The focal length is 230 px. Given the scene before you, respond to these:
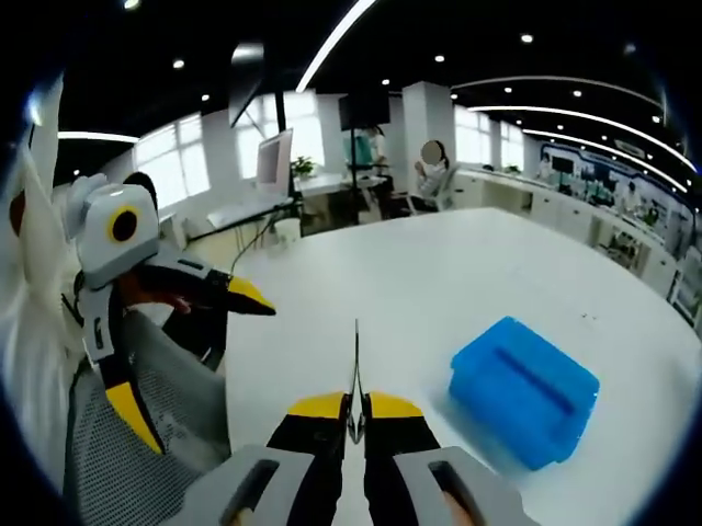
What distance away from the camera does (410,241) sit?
60.4cm

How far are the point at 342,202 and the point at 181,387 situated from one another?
96.46 inches

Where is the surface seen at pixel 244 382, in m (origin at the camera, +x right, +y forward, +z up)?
(-0.139, 0.252, -0.130)

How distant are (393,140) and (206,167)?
3575 millimetres

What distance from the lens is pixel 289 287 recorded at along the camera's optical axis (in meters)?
0.45

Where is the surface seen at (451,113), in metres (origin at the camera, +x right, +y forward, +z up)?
(1.772, 3.125, 3.038)

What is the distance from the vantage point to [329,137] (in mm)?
3840

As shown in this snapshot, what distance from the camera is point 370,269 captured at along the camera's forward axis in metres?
0.48

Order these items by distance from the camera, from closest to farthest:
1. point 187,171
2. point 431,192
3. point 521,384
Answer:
point 521,384
point 431,192
point 187,171

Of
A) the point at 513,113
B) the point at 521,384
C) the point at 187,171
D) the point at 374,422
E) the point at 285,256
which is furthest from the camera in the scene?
the point at 513,113

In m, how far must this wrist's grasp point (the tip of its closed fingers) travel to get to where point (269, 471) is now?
0.08

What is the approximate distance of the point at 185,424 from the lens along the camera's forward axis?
0.541 feet

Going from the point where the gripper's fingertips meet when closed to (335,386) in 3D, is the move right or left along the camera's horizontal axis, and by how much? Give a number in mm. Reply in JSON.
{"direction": "left", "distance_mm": 25}

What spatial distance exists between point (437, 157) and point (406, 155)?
106.64 inches

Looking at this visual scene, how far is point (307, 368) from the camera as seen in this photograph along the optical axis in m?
0.27

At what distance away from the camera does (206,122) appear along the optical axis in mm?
2799

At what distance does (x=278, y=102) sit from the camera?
0.61 m

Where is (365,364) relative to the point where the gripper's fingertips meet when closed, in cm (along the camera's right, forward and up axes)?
(1.1, 14.8, -4.2)

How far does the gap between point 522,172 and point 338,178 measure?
521.0 cm

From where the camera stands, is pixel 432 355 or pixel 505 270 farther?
pixel 505 270

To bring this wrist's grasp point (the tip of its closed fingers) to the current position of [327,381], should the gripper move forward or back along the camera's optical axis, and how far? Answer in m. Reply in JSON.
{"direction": "forward", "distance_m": 0.128}

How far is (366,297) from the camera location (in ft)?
1.30

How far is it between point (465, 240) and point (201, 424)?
2.274 feet

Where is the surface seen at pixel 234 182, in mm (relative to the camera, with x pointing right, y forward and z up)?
(-2157, 3528, 1776)

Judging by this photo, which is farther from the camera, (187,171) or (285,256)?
(187,171)

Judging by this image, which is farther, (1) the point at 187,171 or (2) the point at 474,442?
(1) the point at 187,171

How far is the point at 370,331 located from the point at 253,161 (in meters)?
4.29
